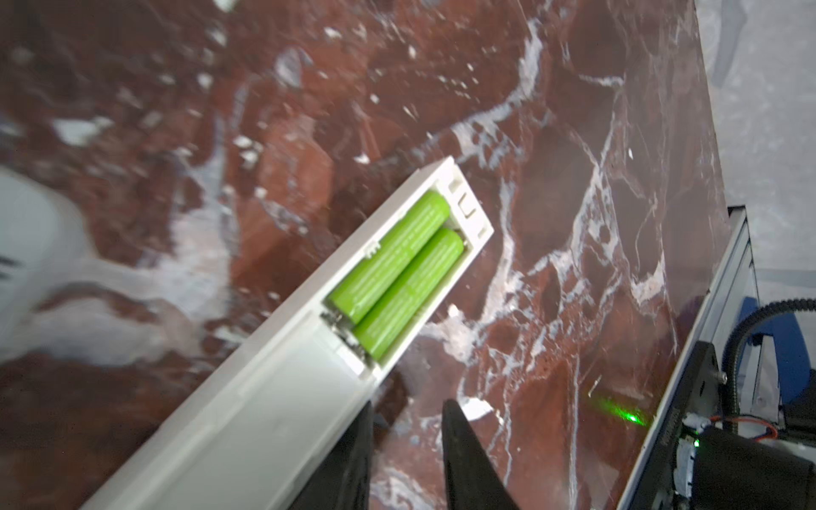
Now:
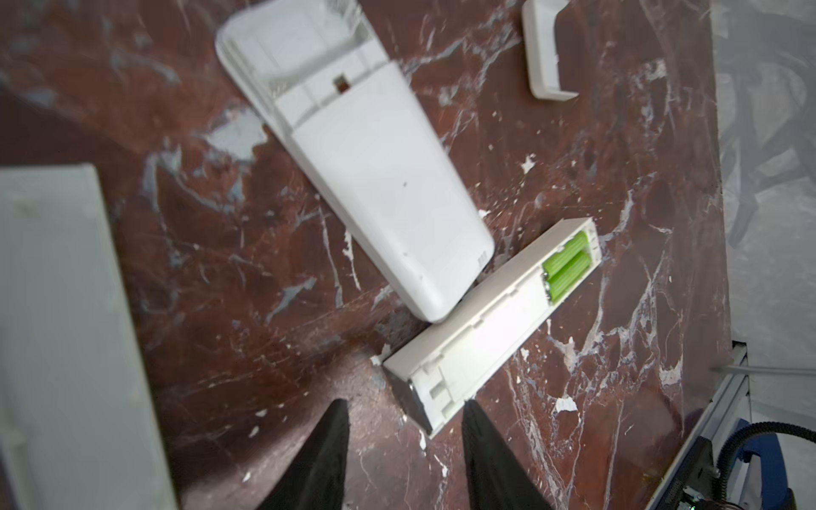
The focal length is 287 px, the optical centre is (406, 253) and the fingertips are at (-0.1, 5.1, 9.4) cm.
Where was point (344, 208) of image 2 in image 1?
out of view
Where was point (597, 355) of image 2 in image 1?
[516, 312]
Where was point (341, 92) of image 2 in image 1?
out of view
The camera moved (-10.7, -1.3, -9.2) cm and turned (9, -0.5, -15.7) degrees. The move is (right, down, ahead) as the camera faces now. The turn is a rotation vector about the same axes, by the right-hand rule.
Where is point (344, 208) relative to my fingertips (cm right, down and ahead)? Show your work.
Match in image 1: out of view, so can't triangulate
Depth ~ 10.7 cm
Right of the camera = (x - centre x) * depth / focal length = (344 - 406) * 10.7 / 287 = -2.3 cm
Down from the camera = (y - centre y) * depth / focal length = (208 - 253) * 10.7 / 287 = -1.7 cm
From the fingertips = (right, down, depth) - fingertips = (-2.3, -1.7, 10.7) - (-0.1, 5.1, 9.4) = (-2.2, -6.8, 1.3) cm
If I closed now, would that point be between the fingertips? no
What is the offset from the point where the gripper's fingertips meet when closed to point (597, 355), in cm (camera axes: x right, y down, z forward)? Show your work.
Match in image 1: (516, 312)
Lens distortion: small
Without the rotation = (516, 312) rotated by (-9, 0.5, 15.7) degrees = (497, 391)
Shift in x = 497 - 597 = -100 px
Pixels from centre = 497 - 406 = 91 px
Depth = (focal length * move right - pixels from centre * move ahead) / shift = (287 * (-10.7) - 91 * (-9.2)) / (-100) = (-3070.9 - (-837.2)) / (-100) = -2233.7 / (-100) = 22.3 cm
Right of the camera ~ 14.9 cm
Down from the camera ~ 7.4 cm
From the fingertips = (right, down, depth) - fingertips = (14.9, 7.4, 22.3) - (-0.1, 5.1, 9.4) = (15.0, 2.3, 12.9) cm
If I closed now, would that point be between the fingertips? no
